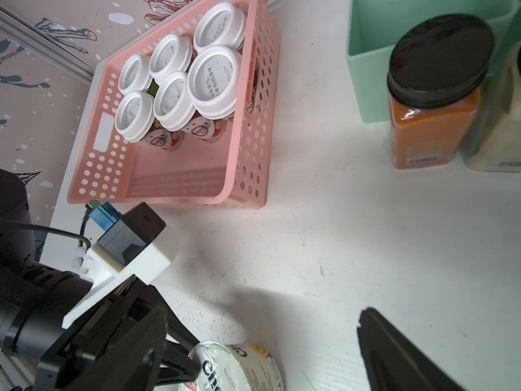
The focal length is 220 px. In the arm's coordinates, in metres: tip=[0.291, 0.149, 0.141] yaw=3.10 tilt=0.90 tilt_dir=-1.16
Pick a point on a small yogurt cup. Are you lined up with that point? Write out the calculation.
Small yogurt cup: pixel (220, 29)
Spot straight below the gripper: (331, 293)
Offset right in the picture ≈ -0.083 m
Offset up in the picture ≈ 0.270 m
Picture right, in the arm's axes = (cos(yaw), sin(yaw)) = (cos(3.10), sin(3.10)) = (-0.999, 0.042)
Picture up, in the arm's axes = (-sin(yaw), cos(yaw)) = (-0.042, -0.999)
Move = offset right × picture right + offset up × picture up = -0.083 × (-0.999, 0.042) + 0.270 × (-0.042, -0.999) = (0.072, -0.273) m
Target = tip + move = (0.291, 0.149) + (0.072, -0.273) = (0.363, -0.124) m
Length of the move = √(0.072² + (-0.273)²) = 0.282 m
Lined up (within 0.02 m)? 0.282 ≥ 0.02, so no
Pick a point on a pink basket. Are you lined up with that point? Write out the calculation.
Pink basket: pixel (205, 174)
Spot straight below the gripper: (331, 293)
Offset right in the picture ≈ -0.166 m
Offset up in the picture ≈ 0.144 m
Picture right, in the arm's axes = (cos(yaw), sin(yaw)) = (cos(3.10), sin(3.10)) = (-0.999, 0.042)
Picture up, in the arm's axes = (-sin(yaw), cos(yaw)) = (-0.042, -0.999)
Move = offset right × picture right + offset up × picture up = -0.166 × (-0.999, 0.042) + 0.144 × (-0.042, -0.999) = (0.160, -0.151) m
Target = tip + move = (0.291, 0.149) + (0.160, -0.151) = (0.451, -0.002) m
Length of the move = √(0.160² + (-0.151)²) = 0.220 m
Lined up (within 0.02 m)? 0.220 ≥ 0.02, so no
